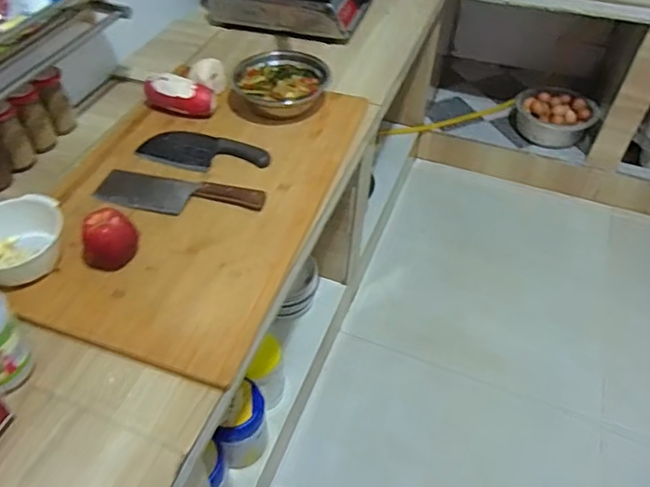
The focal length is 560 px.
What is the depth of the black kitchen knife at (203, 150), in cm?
101.8
